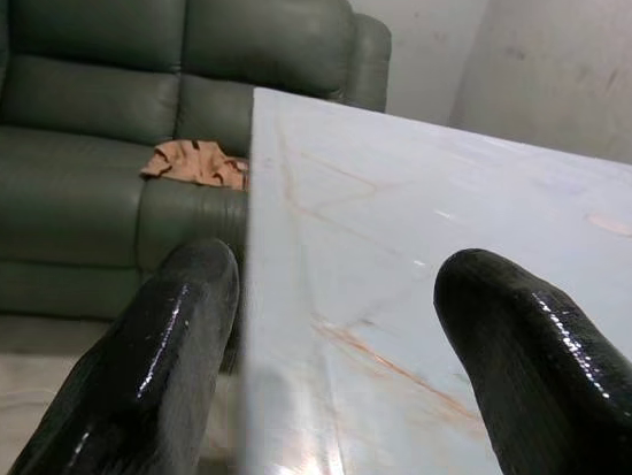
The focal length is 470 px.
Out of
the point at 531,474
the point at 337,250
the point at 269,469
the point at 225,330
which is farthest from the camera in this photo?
the point at 337,250

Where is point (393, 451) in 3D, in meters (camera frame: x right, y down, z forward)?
(0.030, 0.082, 0.183)

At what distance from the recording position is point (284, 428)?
0.182 meters

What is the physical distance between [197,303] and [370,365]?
0.547 feet

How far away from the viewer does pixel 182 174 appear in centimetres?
106.9

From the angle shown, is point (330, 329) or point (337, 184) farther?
point (337, 184)

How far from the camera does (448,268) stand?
3.95 inches

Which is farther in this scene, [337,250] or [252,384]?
[337,250]

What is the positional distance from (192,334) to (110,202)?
98.7cm

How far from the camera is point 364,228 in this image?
0.369 m

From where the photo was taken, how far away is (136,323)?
0.068 meters

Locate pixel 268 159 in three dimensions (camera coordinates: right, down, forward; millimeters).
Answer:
(-47, -78, 468)

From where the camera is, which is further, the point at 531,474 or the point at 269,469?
the point at 269,469

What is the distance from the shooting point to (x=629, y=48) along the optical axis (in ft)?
3.480

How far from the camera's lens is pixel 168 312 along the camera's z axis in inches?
2.73

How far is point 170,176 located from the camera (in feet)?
3.458

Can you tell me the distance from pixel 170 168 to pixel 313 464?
0.999m

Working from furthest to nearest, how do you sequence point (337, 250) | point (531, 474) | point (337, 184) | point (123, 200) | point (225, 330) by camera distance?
1. point (123, 200)
2. point (337, 184)
3. point (337, 250)
4. point (225, 330)
5. point (531, 474)

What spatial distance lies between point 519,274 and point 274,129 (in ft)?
1.699

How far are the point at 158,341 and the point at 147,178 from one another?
104.4 centimetres

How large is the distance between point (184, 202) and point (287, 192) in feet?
2.160

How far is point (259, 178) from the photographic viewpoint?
0.415 metres

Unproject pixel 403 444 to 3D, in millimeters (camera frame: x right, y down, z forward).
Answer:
(35, 81, 187)
